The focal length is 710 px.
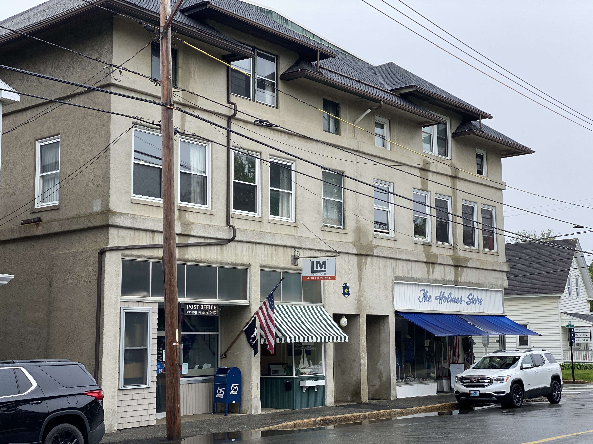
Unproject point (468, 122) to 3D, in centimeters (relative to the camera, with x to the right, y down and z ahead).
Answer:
(684, -397, 2828)

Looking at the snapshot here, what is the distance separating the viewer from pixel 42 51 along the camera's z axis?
697 inches

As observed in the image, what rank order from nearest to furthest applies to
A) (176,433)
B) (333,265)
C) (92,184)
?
(176,433)
(92,184)
(333,265)

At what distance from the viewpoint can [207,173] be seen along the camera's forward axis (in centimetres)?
1823

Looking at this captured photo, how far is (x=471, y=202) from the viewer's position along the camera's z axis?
28156mm

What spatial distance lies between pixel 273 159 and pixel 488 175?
12.5 meters

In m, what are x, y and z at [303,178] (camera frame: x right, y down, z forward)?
(0.21, -1.30, 20.86)

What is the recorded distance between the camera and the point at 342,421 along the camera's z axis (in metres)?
18.1

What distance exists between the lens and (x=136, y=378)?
1609cm

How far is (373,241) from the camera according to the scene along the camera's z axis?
75.4ft

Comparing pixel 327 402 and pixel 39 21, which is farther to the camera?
pixel 327 402

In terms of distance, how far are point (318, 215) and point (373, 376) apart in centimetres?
600

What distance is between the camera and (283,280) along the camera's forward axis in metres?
20.0

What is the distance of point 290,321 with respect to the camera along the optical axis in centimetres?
1933

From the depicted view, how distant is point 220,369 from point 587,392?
52.5 ft

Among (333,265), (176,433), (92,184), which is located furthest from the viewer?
(333,265)

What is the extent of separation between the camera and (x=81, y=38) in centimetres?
1698

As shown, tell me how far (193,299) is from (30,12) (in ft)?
33.5

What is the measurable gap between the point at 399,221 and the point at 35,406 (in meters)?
15.8

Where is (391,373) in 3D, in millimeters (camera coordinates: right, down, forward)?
(3068, 4909, 23000)

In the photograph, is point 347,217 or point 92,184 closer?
point 92,184

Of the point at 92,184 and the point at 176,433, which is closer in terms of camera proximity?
the point at 176,433

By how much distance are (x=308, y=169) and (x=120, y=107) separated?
661 centimetres
